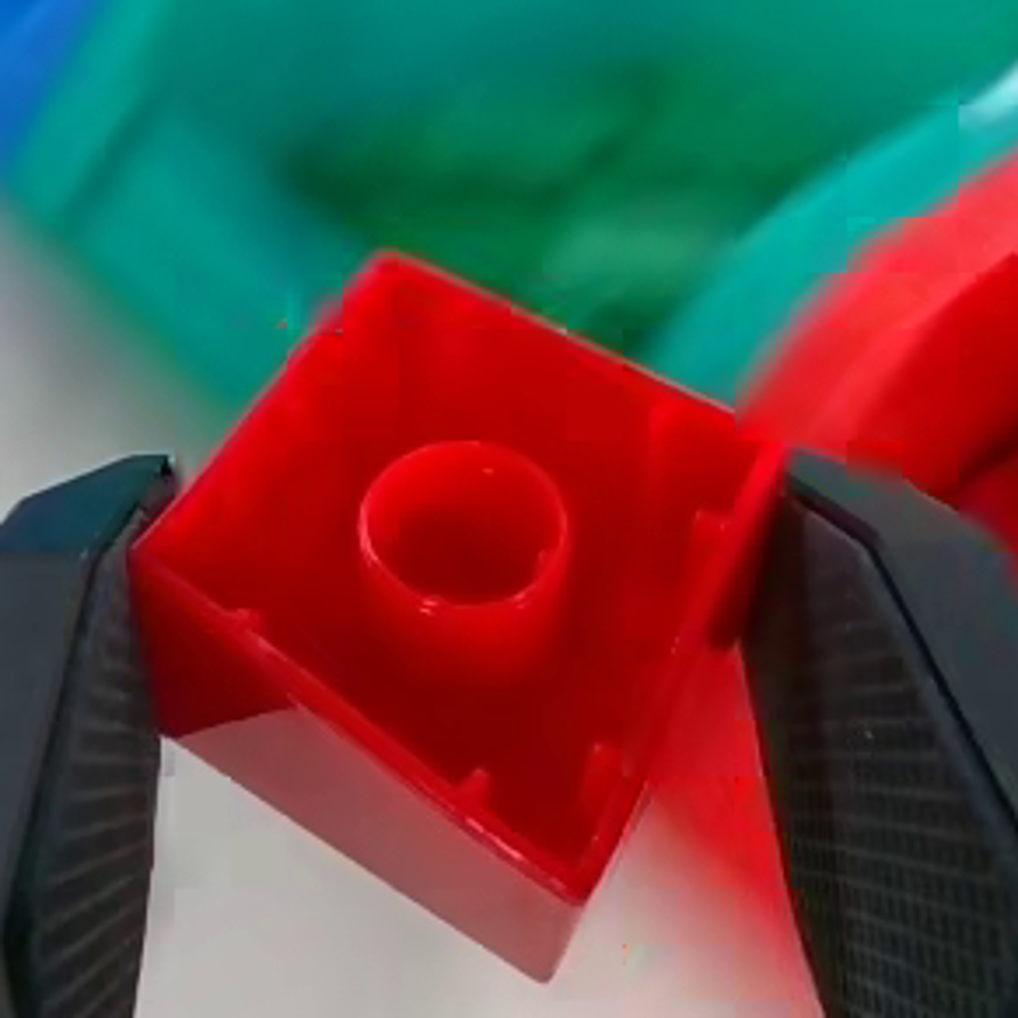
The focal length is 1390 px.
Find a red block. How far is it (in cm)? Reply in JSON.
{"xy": [418, 603], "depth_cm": 8.3}
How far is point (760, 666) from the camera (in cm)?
9.0
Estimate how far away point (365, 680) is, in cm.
8.9
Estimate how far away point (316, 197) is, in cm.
24.3
